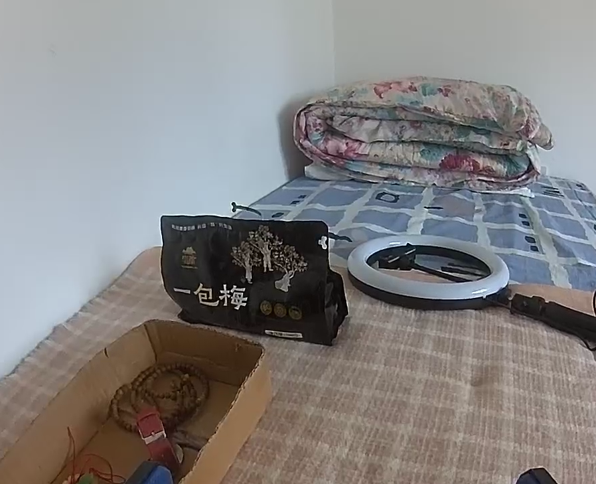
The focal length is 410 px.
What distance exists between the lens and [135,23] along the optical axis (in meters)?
0.67

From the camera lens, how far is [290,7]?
1219 mm

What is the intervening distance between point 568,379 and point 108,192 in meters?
0.75

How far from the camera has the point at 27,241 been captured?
1.733 feet

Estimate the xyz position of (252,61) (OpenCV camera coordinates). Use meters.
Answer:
(-0.134, -0.510, 1.072)

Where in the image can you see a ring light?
(427, 276)

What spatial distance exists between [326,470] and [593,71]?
5.553ft

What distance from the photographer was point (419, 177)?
3.887ft

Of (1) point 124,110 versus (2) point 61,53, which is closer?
(2) point 61,53

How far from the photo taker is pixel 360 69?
5.201 ft

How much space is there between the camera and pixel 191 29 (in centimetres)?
82.4

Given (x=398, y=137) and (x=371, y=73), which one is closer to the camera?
(x=398, y=137)

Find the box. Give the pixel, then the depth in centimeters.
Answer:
(243, 396), 32.2 centimeters

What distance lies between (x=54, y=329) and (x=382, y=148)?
97.4 cm

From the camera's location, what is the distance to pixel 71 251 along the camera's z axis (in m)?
0.61

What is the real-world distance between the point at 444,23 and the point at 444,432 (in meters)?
1.56

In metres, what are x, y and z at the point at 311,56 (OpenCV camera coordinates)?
(0.034, -0.696, 1.422)

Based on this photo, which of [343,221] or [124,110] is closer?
[124,110]

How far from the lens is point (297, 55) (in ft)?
4.33
